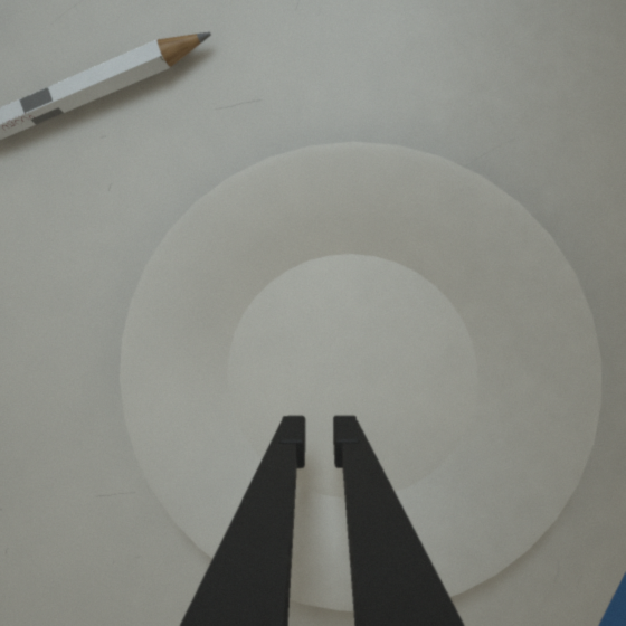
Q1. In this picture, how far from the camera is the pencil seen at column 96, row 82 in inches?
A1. 6.7 in

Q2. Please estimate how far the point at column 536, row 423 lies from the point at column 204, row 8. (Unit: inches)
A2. 7.2 in

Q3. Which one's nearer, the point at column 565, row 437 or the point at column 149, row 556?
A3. the point at column 565, row 437

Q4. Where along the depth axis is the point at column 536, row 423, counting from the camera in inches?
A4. 6.4 in

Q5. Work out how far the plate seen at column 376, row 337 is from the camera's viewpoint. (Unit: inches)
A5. 6.9 in

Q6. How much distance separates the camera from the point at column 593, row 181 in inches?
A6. 6.4 in

